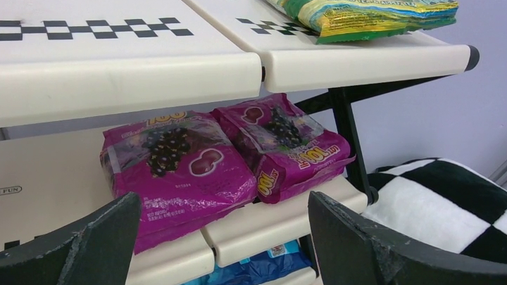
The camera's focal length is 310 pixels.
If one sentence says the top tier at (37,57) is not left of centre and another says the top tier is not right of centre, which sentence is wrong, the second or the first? The first
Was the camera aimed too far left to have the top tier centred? No
